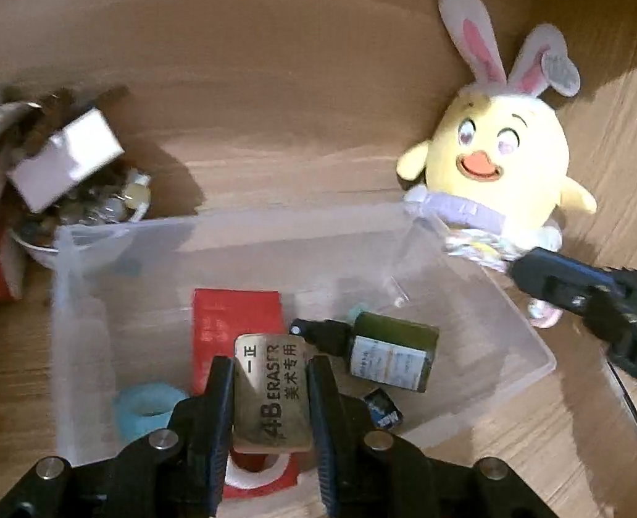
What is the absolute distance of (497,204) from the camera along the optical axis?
0.317 meters

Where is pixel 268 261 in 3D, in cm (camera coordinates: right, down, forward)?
(-3.4, 0.2, 25.7)

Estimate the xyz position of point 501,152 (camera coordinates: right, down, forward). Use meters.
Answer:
(0.170, -0.097, 0.311)

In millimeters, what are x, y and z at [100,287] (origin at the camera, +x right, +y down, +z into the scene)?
(-134, 17, 207)

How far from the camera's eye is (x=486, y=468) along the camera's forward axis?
2.58 inches

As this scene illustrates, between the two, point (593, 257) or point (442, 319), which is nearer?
point (442, 319)

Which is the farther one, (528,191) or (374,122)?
(374,122)

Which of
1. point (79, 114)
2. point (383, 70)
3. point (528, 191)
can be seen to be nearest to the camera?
point (79, 114)

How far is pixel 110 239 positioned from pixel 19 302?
0.109m

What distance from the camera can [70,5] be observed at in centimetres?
17.8

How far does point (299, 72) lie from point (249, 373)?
273 millimetres

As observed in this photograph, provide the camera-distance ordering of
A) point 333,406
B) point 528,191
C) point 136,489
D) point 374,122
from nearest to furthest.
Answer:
point 136,489
point 333,406
point 528,191
point 374,122

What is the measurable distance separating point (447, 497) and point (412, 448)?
14 mm

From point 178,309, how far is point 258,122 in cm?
17.8

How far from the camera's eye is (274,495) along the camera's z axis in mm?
169

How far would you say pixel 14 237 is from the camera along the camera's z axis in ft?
0.620

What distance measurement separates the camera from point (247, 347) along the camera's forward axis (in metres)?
0.125

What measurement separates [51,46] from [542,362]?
39.3 cm

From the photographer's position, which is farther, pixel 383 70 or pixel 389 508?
pixel 383 70

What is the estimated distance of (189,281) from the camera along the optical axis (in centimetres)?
23.6

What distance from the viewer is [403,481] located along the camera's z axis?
63 millimetres

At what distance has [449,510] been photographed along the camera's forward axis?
6.4cm

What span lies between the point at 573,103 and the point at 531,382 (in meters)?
0.329
